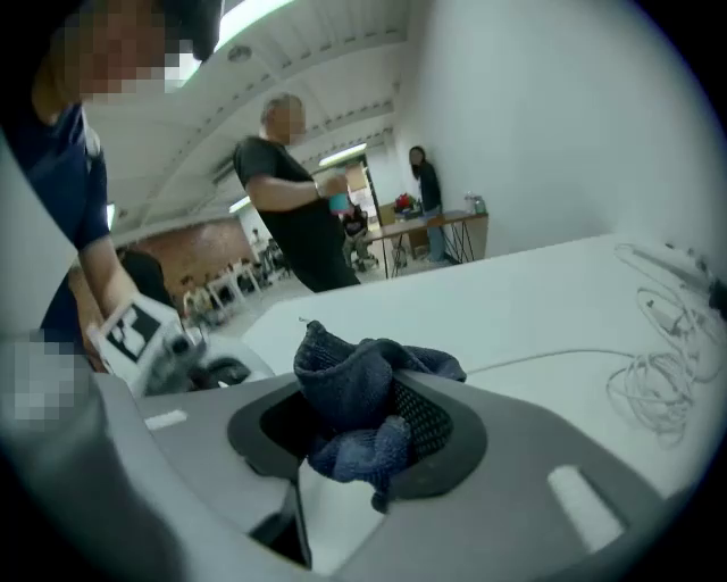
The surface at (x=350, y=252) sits 286.1 cm from the camera.
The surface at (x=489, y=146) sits 75.6 cm from the camera.
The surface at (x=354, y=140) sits 367.4 cm from the camera.
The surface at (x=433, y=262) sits 229.1 cm from the camera.
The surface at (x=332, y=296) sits 45.7 cm from the camera.
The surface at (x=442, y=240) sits 212.6 cm from the camera.
